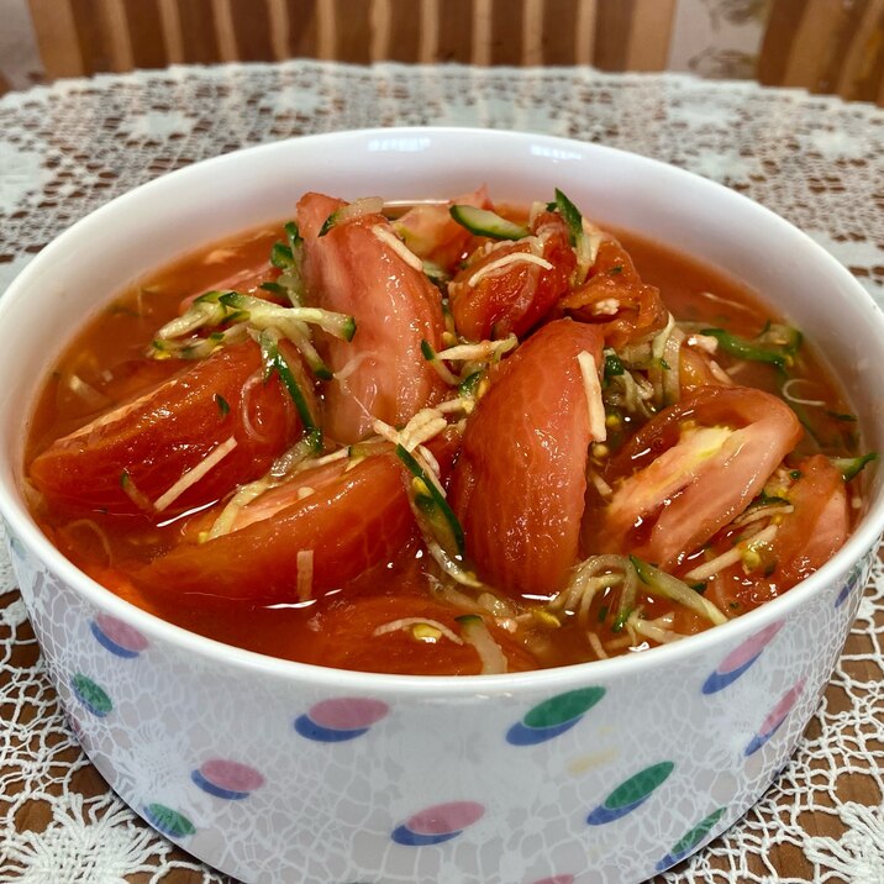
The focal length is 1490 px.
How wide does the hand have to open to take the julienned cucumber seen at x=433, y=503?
0.5 centimeters
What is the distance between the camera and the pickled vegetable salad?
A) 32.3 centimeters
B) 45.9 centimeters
A
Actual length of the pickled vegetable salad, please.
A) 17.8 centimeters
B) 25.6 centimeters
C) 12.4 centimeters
A
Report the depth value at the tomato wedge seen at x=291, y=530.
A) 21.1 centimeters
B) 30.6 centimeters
B
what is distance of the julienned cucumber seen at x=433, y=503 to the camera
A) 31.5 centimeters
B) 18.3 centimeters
A
